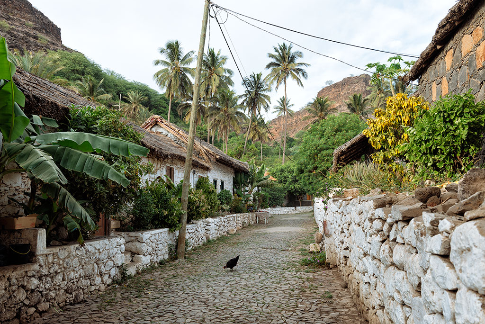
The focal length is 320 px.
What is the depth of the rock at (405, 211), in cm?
283.2
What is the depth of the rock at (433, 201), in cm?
298.6
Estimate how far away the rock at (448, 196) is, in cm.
294.1
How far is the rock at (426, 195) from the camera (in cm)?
306.2
